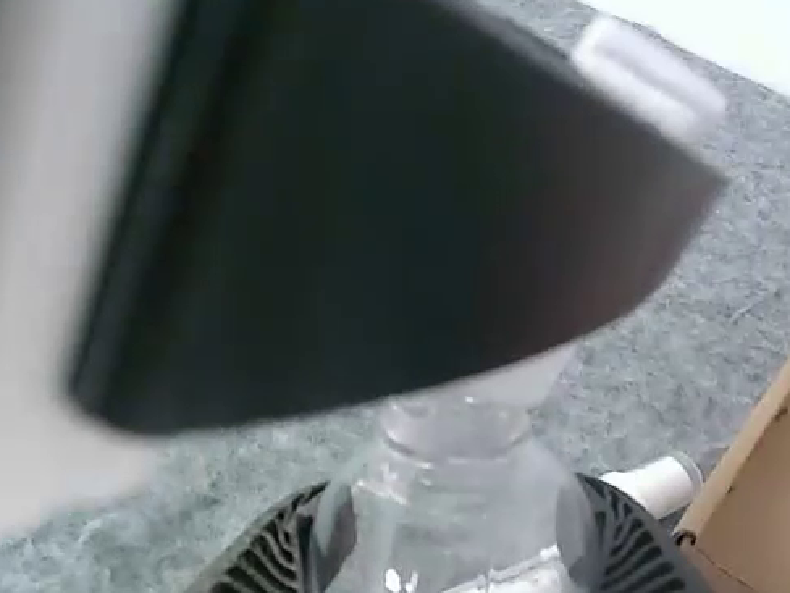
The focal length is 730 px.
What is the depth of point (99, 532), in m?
0.228
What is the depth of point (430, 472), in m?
0.108
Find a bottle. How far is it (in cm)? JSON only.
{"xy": [453, 534], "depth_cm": 10.7}
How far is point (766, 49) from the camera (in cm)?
48.1
